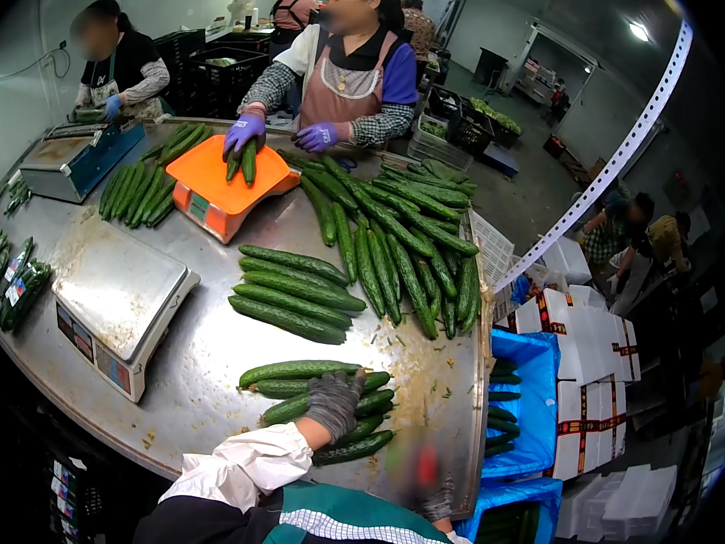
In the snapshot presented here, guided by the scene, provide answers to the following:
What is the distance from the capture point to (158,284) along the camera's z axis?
0.42 meters

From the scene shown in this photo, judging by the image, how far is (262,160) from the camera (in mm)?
637

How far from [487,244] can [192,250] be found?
47.19 inches

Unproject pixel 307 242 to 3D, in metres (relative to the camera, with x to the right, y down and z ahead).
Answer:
(-0.138, -0.075, 0.693)

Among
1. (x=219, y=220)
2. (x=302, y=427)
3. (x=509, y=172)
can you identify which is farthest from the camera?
(x=509, y=172)

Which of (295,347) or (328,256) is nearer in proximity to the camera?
(295,347)

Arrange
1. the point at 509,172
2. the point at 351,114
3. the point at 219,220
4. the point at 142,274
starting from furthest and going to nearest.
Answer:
1. the point at 509,172
2. the point at 351,114
3. the point at 219,220
4. the point at 142,274

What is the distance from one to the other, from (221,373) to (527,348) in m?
0.90

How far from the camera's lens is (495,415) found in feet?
2.66

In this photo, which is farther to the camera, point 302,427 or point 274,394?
point 274,394

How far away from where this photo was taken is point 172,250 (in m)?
0.58

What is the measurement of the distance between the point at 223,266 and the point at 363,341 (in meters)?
0.37

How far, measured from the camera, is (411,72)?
0.69 m

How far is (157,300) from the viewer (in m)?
0.41

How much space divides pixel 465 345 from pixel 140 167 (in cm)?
113.7

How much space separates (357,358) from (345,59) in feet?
2.75

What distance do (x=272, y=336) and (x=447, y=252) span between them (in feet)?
1.60

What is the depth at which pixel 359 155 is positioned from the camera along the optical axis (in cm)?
92.8

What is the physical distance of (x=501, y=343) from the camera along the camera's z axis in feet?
2.53

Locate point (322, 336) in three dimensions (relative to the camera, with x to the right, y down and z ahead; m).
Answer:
(-0.080, 0.131, 0.548)

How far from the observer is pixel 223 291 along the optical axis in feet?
1.87

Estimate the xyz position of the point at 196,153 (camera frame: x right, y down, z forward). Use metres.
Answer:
(-0.431, -0.317, 0.588)

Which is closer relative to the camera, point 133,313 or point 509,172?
point 133,313
